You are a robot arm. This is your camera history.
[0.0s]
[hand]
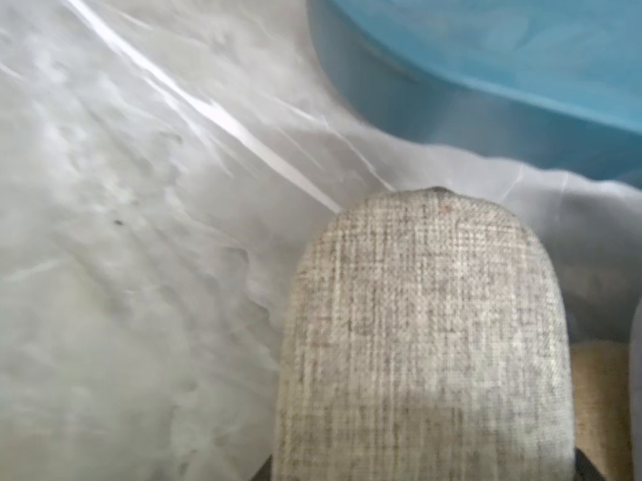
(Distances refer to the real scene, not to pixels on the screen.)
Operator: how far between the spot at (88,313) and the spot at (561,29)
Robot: That's roughly 19.6 cm.
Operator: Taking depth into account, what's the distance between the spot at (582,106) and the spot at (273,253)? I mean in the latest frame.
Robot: 10.0 cm
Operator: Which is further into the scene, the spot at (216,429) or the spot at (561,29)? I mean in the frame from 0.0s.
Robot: That's the spot at (561,29).
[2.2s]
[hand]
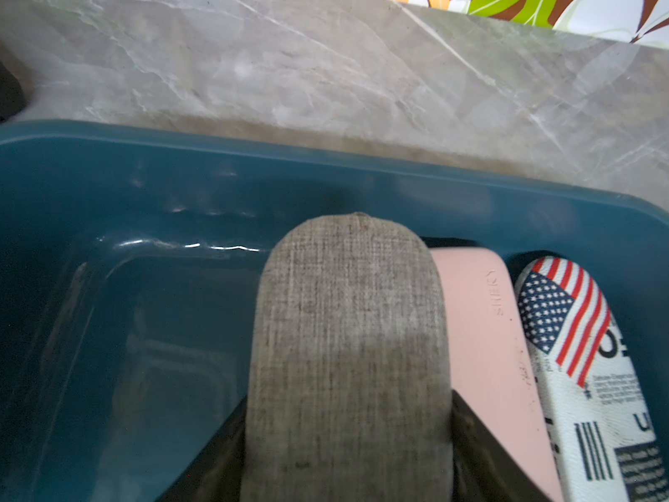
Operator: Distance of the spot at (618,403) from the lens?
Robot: I'd say 14.2 cm.
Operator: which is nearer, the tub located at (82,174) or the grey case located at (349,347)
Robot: Should be the grey case.
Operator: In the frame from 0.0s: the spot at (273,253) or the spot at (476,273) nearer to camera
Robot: I'd say the spot at (476,273).
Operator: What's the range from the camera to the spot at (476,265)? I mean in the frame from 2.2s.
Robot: It's roughly 15.7 cm from the lens.
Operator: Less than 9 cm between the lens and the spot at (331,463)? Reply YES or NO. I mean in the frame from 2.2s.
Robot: YES.
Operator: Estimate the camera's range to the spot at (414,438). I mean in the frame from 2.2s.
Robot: The spot at (414,438) sits about 7.3 cm away.
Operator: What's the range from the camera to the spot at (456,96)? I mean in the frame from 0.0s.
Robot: 8.4 cm.
